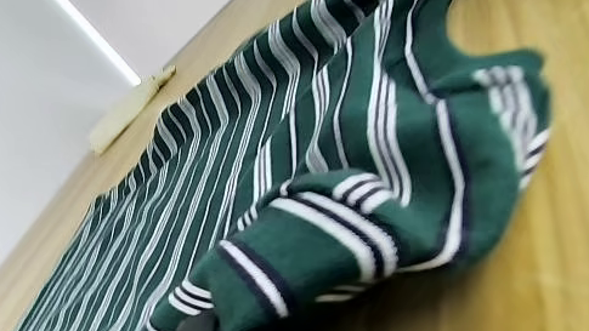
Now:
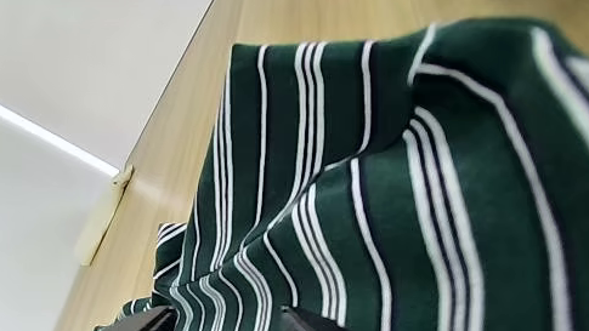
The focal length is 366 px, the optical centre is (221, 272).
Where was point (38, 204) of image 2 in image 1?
[44, 46]
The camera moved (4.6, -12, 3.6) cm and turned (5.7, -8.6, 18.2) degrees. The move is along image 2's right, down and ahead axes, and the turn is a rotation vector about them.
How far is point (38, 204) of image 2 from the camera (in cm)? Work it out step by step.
Same point in image 1: (44, 46)
Lens distortion: small
Corrected for the turn = (44, 46) rotated by (-5.7, 8.6, -18.2) degrees = (65, 156)
Parallax in y = 156 - 204 = -48 px
Pixels from centre = 156 - 272 = -116 px
Depth = (focal length * move down - pixels from centre * move ahead) / parallax = (366 * (-12) - (-116) * 3.6) / (-48) = (-4392 - (-417.6)) / (-48) = -3974.4 / (-48) = 82.8 cm
